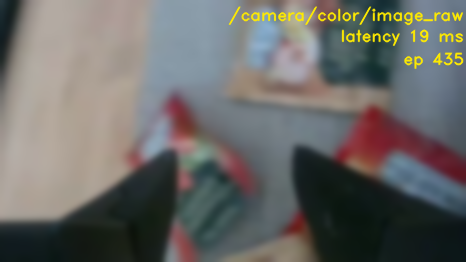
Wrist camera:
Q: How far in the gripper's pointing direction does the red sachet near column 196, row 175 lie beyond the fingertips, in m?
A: 0.028 meters
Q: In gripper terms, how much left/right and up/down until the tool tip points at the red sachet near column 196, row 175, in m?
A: Left by 0.015 meters and down by 0.028 meters
